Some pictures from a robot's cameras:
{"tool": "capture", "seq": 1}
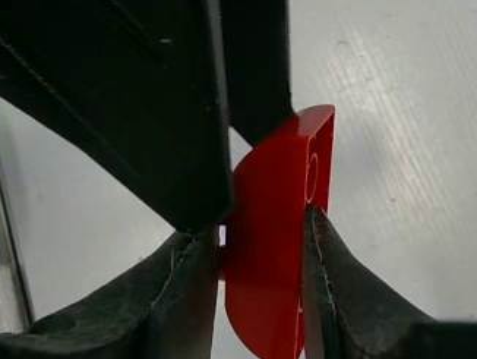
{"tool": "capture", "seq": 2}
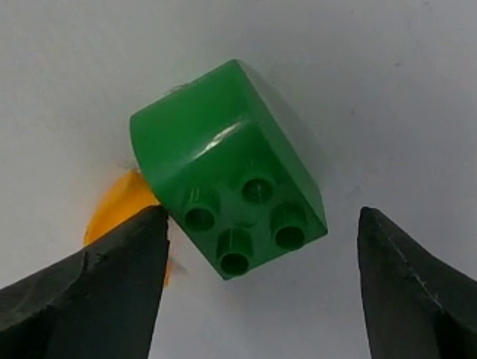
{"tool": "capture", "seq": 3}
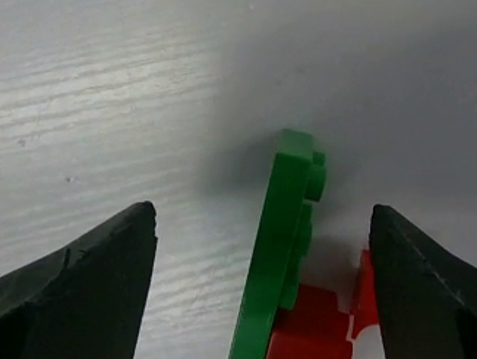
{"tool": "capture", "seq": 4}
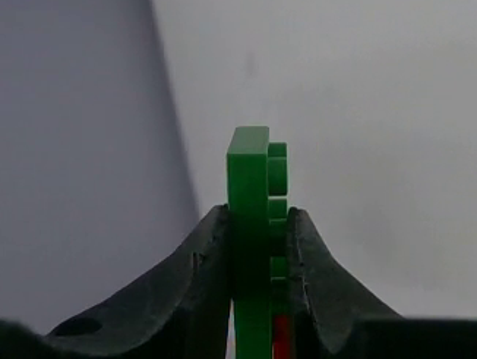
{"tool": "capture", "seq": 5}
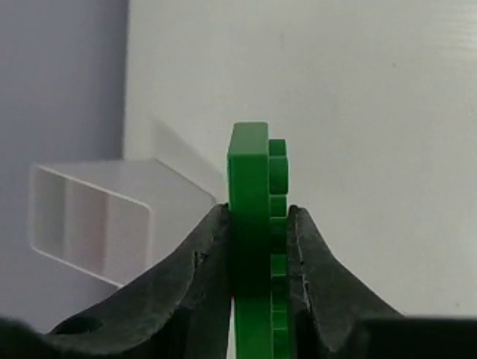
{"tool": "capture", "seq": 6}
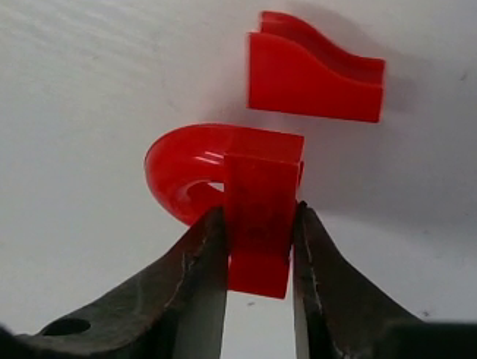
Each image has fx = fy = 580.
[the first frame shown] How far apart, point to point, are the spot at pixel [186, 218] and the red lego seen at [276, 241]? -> ~0.029 meters
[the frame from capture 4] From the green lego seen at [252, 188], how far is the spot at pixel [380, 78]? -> Around 0.285 meters.
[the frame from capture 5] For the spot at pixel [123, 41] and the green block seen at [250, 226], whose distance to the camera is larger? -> I'd go with the spot at pixel [123, 41].
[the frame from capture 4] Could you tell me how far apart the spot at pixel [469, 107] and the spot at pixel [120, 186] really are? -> 0.569 meters
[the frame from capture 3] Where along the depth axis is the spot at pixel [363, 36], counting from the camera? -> Around 0.156 meters.
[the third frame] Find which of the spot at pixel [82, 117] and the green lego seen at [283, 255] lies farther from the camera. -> The spot at pixel [82, 117] is further.
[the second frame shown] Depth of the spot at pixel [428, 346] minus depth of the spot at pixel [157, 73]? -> -0.069 meters.
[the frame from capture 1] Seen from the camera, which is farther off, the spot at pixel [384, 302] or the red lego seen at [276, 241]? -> The red lego seen at [276, 241] is farther.
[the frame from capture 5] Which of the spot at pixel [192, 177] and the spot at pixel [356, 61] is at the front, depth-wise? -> The spot at pixel [356, 61] is closer to the camera.
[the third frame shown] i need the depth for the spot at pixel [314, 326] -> I'd say 0.159 meters.
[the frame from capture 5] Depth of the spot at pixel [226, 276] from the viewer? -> I'd say 0.121 meters.
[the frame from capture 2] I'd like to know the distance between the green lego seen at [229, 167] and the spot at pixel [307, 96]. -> ~0.031 meters
